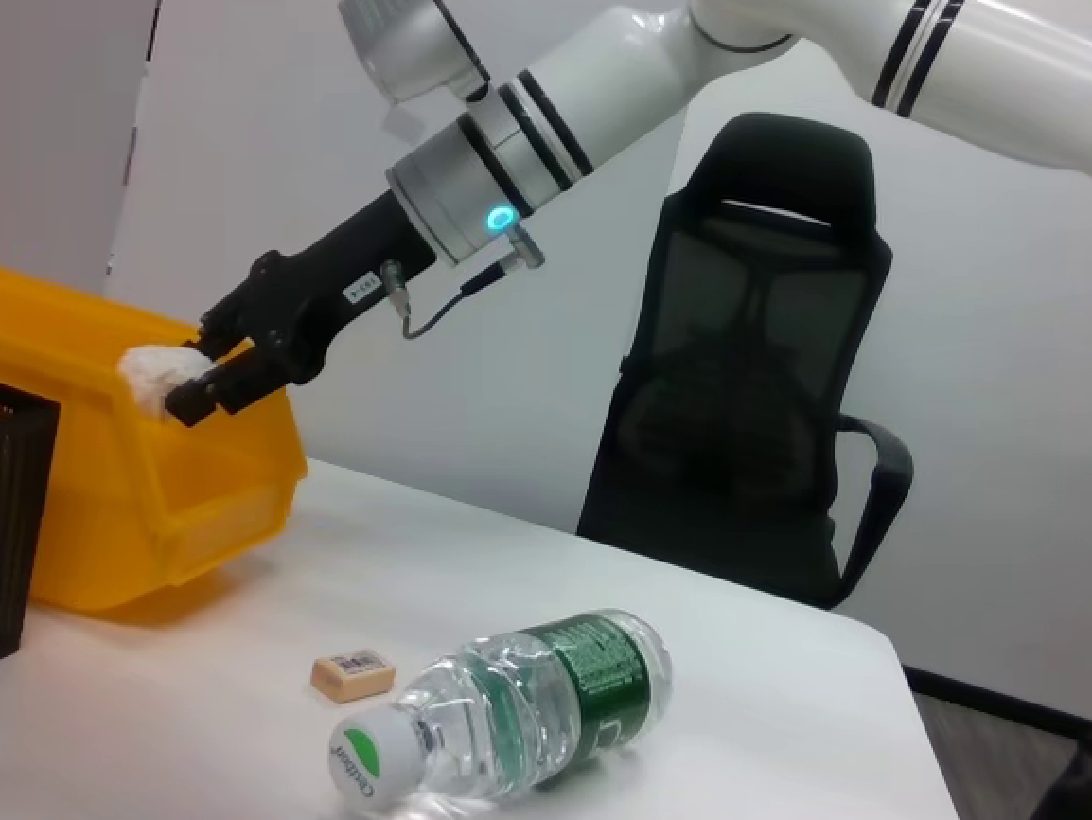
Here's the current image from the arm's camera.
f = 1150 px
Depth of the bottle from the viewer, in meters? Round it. 0.44
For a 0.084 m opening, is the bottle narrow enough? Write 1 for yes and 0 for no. 1
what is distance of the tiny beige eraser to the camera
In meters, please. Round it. 0.51
